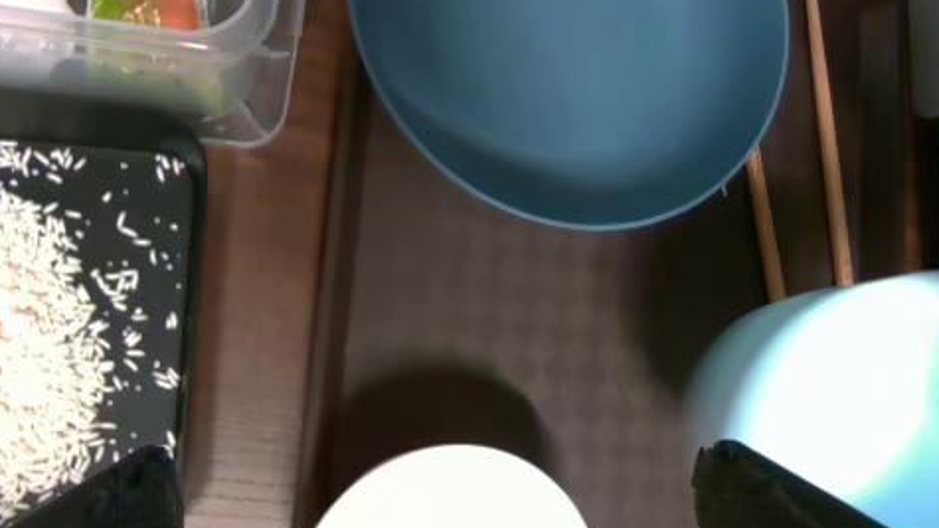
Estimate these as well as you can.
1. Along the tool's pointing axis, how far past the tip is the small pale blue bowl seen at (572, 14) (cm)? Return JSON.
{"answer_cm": 26.8}
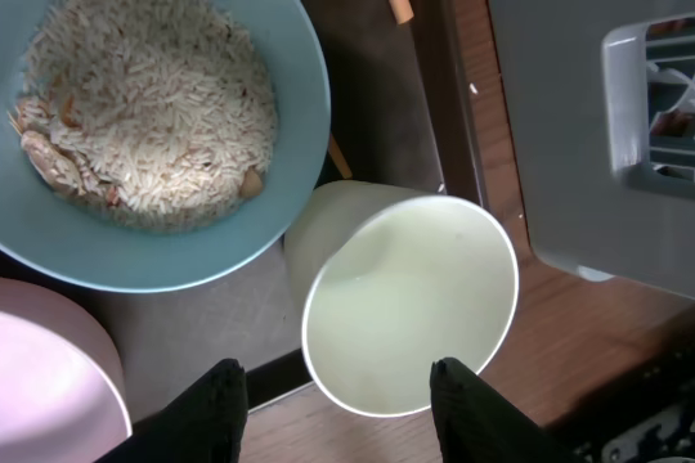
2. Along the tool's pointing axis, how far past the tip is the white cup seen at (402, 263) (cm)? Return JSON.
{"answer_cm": 8.9}
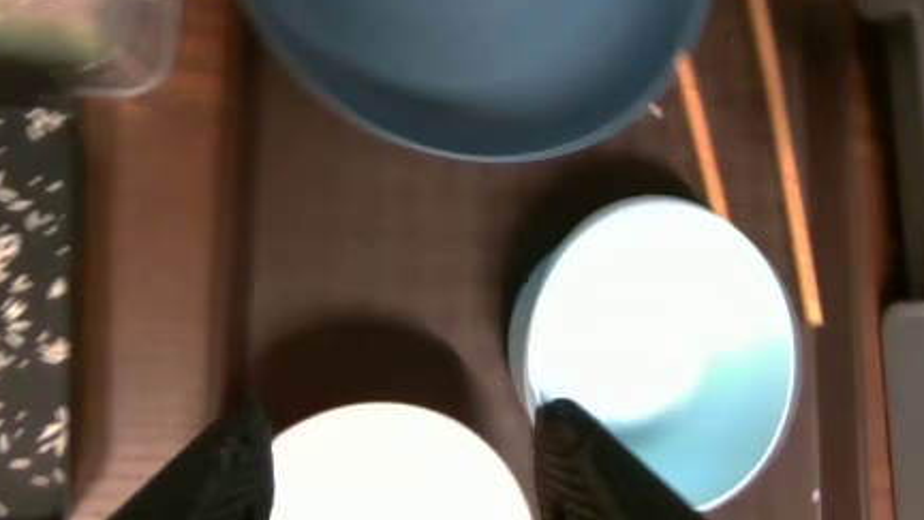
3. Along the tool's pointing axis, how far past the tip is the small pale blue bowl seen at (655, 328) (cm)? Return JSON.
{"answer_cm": 17.5}
